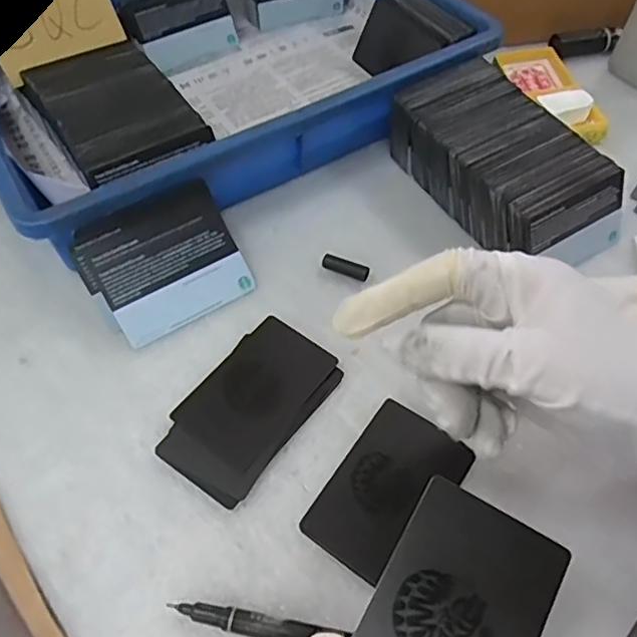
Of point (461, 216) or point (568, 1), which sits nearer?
point (461, 216)

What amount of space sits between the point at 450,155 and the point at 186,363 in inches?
8.35

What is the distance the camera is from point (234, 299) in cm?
36.5

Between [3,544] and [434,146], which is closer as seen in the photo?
[3,544]

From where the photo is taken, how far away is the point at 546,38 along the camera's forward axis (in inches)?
20.19

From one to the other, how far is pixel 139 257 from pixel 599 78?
40.8 cm

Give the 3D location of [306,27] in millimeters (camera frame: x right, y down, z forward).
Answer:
(-11, -272, 536)

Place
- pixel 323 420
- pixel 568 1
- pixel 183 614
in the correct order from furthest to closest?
1. pixel 568 1
2. pixel 323 420
3. pixel 183 614

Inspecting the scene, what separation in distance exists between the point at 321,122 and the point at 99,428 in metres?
0.238

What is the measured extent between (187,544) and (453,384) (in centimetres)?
15.5

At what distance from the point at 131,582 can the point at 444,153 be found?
304 mm

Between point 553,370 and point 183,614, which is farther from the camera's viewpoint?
point 183,614

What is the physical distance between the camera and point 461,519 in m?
0.212

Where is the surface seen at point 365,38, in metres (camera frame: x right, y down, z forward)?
(0.040, -0.238, 0.485)

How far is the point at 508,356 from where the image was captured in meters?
0.214

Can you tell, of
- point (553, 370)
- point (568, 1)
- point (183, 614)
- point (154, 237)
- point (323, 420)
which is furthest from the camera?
point (568, 1)

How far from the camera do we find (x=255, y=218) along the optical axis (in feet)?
1.332

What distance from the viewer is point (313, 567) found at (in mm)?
278

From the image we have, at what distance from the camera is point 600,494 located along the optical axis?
285mm

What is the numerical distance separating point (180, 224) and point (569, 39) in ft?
1.293

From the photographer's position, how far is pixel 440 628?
0.647 ft

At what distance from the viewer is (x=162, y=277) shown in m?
0.353

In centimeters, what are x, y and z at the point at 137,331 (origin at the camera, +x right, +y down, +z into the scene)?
(-10.7, 0.8, 34.6)
